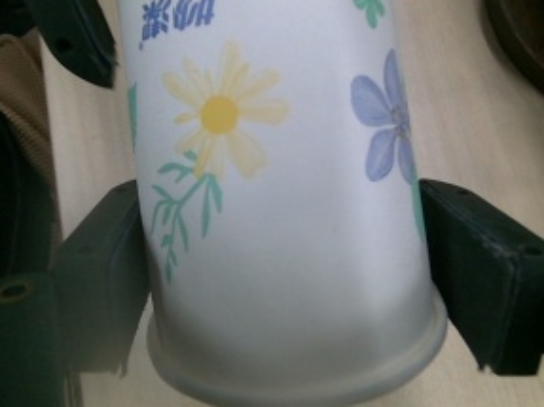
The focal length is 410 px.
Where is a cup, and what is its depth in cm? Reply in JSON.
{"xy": [298, 313], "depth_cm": 5.6}
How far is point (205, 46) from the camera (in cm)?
5.6
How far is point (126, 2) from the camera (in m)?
0.064
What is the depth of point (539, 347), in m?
0.061
